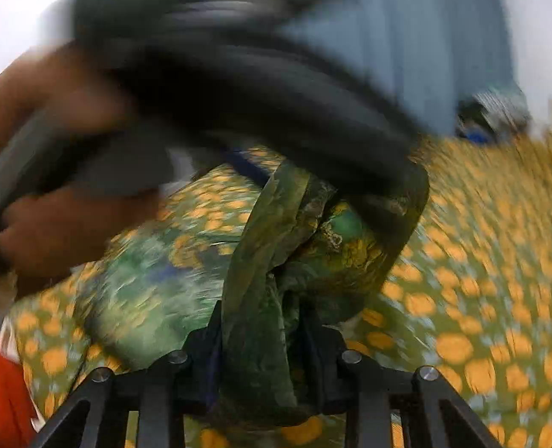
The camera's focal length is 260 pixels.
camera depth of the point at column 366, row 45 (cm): 174.5
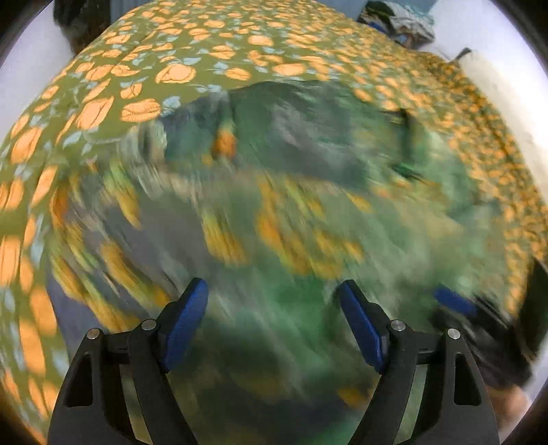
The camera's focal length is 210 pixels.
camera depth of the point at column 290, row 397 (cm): 9.0
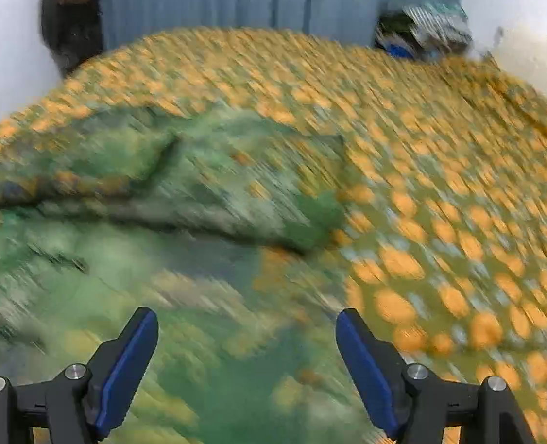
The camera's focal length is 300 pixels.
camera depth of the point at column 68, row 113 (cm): 53.6
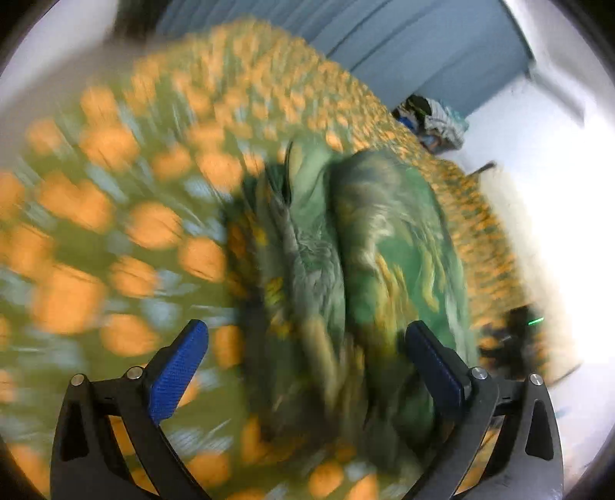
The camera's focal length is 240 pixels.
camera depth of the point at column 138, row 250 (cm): 14.0
